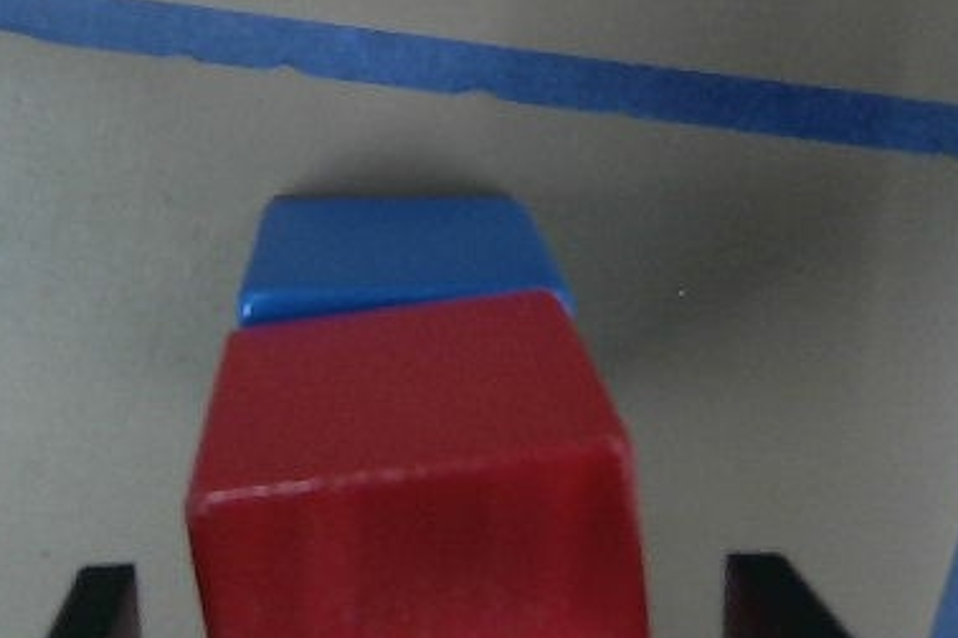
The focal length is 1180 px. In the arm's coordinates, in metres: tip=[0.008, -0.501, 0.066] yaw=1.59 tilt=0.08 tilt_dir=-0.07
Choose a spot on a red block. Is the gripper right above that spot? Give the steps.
Red block: at (411, 545)
Where the gripper would land: (426, 603)
Error right in the image: about -0.004 m
Error up in the image: about 0.022 m
Image right, in the arm's axes = (cos(yaw), sin(yaw)) = (cos(1.59), sin(1.59)) = (-0.019, 1.000)
Image up, in the arm's axes = (-sin(yaw), cos(yaw)) = (-1.000, -0.019)
Move = error right * image right + error up * image up = -0.004 * (-0.019, 1.000) + 0.022 * (-1.000, -0.019) = (-0.022, -0.004) m
Target = tip + move = (0.008, -0.501) + (-0.022, -0.004) = (-0.014, -0.505) m
Length of the move = sqrt((-0.022)^2 + (-0.004)^2) = 0.022 m
Lined up (within 0.02 m)? 0.022 >= 0.02, so no
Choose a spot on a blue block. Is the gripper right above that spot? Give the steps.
Blue block: at (401, 256)
Where the gripper would land: (426, 603)
Error right in the image: about -0.001 m
Error up in the image: about 0.039 m
Image right, in the arm's axes = (cos(yaw), sin(yaw)) = (cos(1.59), sin(1.59)) = (-0.019, 1.000)
Image up, in the arm's axes = (-sin(yaw), cos(yaw)) = (-1.000, -0.019)
Move = error right * image right + error up * image up = -0.001 * (-0.019, 1.000) + 0.039 * (-1.000, -0.019) = (-0.039, -0.002) m
Target = tip + move = (0.008, -0.501) + (-0.039, -0.002) = (-0.031, -0.503) m
Length of the move = sqrt((-0.039)^2 + (-0.002)^2) = 0.039 m
Lined up (within 0.02 m)? 0.039 >= 0.02, so no
